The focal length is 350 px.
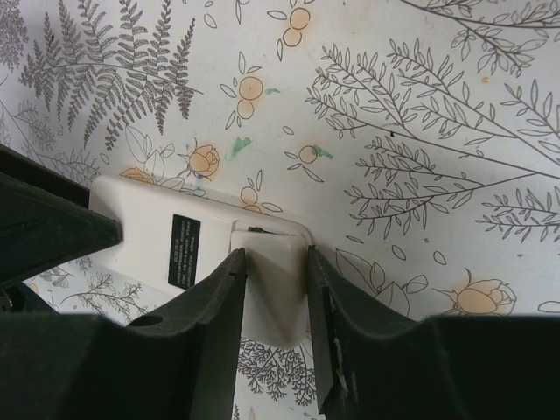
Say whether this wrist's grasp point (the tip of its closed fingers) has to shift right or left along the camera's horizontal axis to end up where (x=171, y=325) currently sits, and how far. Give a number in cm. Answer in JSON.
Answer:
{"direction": "left", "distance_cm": 2.1}

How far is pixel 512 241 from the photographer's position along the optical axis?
123 millimetres

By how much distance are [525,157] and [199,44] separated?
15.1 cm

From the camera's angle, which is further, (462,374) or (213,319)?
(213,319)

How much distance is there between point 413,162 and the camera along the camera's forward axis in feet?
0.44

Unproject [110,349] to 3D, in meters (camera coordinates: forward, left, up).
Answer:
(0.036, 0.018, -0.014)

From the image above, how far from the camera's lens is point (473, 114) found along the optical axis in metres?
0.12

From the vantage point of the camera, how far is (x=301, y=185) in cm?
15.6

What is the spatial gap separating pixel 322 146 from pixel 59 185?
0.15 m

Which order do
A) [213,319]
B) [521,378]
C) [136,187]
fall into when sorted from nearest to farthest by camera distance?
[521,378]
[213,319]
[136,187]

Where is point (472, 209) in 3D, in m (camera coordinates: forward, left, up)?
(0.127, -0.072, 0.002)

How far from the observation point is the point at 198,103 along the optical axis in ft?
0.58

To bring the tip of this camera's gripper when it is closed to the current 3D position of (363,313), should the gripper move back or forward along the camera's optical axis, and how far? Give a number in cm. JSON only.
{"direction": "back", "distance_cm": 6.8}

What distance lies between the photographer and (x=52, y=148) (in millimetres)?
234

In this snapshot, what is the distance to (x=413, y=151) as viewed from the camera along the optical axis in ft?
0.44

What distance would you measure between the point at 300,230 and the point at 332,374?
8.7 centimetres

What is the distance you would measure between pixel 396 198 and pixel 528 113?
0.172ft

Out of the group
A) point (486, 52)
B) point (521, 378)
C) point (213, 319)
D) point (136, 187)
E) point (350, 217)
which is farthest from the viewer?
point (136, 187)

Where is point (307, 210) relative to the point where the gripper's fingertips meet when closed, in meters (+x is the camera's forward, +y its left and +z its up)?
(0.007, -0.014, 0.021)

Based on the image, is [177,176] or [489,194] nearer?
[489,194]

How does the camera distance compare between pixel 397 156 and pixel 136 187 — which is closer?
pixel 397 156

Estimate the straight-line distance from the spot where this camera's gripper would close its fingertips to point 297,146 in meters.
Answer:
0.05

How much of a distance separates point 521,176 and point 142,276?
17.7 centimetres

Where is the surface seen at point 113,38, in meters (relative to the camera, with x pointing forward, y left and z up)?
(0.197, 0.097, 0.102)

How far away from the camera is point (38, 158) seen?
0.24 m

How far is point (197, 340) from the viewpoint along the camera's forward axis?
2.42 inches

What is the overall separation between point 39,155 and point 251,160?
175 millimetres
